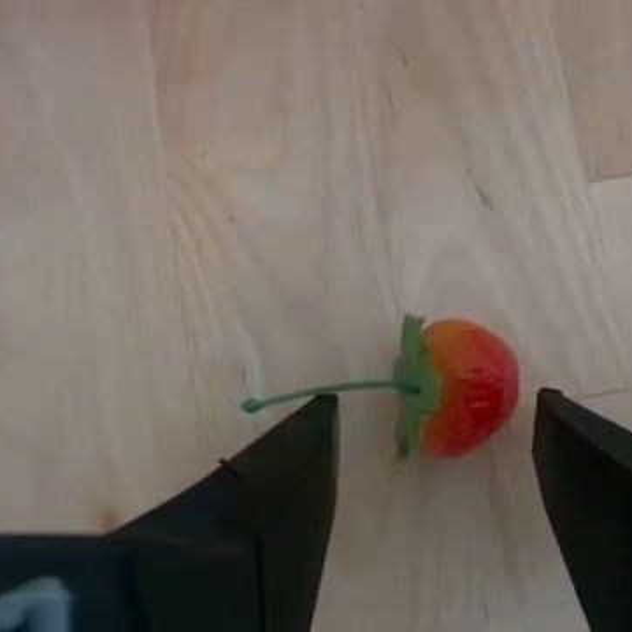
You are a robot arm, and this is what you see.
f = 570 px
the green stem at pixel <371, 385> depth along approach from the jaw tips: 0.4 inches
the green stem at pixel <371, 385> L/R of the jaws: left
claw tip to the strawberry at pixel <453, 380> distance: 0.3 inches
